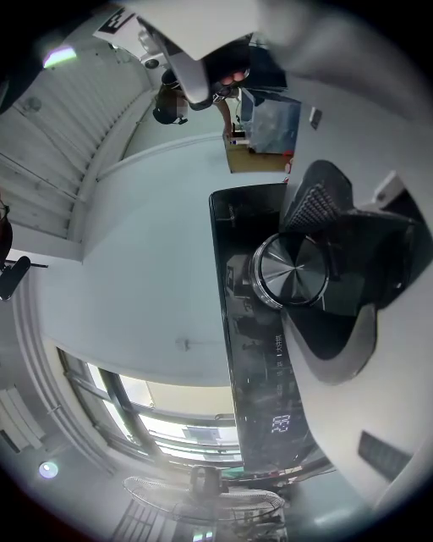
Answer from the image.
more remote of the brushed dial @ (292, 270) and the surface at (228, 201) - the surface at (228, 201)
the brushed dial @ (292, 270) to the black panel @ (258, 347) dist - 0.080 m
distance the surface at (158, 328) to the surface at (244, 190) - 1.028 m
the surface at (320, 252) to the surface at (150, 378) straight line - 1.353 m
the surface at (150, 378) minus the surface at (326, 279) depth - 0.723 m
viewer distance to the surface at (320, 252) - 0.096 m
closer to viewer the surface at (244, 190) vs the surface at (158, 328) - the surface at (244, 190)
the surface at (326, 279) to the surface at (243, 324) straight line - 0.088 m
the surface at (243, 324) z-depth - 0.115 m
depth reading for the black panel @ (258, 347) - 0.111 m
